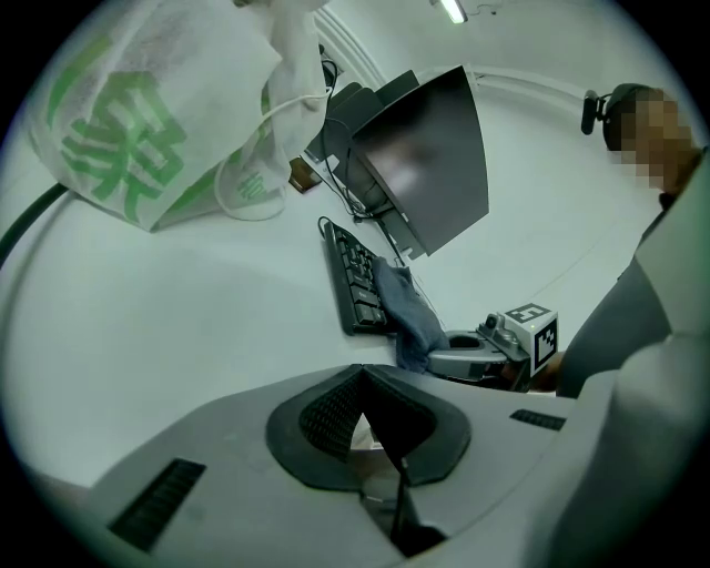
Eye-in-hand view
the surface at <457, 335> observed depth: 0.22m
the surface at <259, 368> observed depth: 0.07m
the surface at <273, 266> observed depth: 0.12m
